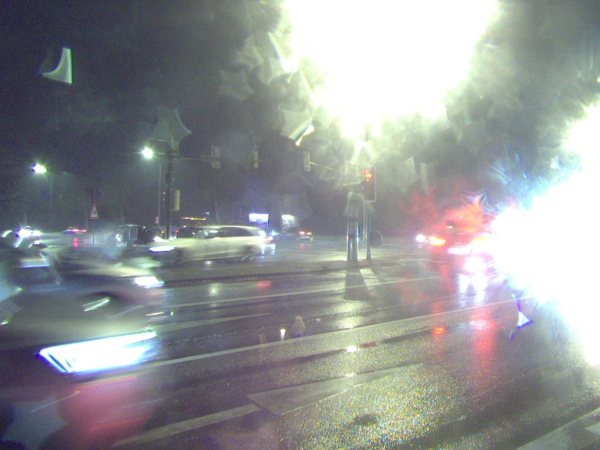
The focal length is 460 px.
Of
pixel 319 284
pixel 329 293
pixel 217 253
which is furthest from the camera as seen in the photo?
pixel 217 253

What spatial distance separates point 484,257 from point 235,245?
34.8 feet

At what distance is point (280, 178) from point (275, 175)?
40.4 inches

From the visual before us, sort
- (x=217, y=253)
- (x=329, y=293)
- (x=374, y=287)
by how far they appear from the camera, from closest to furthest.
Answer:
(x=329, y=293)
(x=374, y=287)
(x=217, y=253)

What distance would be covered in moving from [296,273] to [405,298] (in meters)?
5.58

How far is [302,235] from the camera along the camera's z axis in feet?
156

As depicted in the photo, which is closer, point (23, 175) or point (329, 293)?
point (329, 293)

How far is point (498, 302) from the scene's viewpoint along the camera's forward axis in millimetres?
8177

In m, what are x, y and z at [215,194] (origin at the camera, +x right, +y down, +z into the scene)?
(-11.06, -3.90, 61.67)

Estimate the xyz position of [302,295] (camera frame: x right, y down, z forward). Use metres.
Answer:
(0.05, 1.31, 9.09)

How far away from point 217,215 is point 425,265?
5242cm

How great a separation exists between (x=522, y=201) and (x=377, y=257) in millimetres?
6661

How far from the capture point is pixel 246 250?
18.7 metres

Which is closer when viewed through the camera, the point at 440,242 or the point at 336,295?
the point at 336,295

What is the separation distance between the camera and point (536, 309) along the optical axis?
7510 mm

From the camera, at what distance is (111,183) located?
237 ft

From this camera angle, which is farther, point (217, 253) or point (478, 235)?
point (217, 253)

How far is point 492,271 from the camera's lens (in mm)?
10407

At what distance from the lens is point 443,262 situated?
1071cm

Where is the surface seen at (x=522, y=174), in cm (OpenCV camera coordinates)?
(2115, -459, 4282)

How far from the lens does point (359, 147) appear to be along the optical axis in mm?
17354

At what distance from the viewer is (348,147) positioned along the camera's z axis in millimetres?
17456

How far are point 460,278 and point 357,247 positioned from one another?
6575 mm
